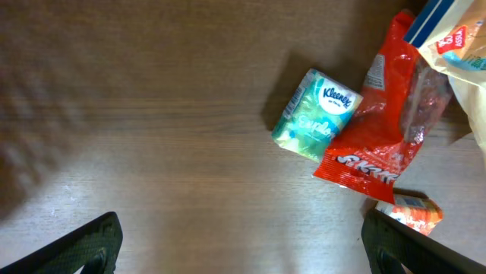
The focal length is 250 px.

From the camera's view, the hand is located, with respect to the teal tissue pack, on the left.
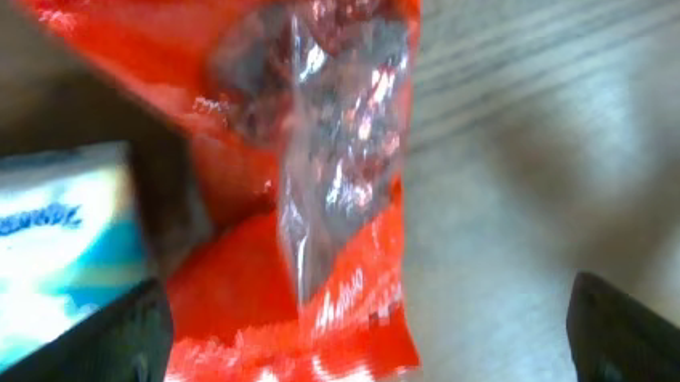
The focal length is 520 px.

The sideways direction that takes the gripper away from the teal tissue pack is right.
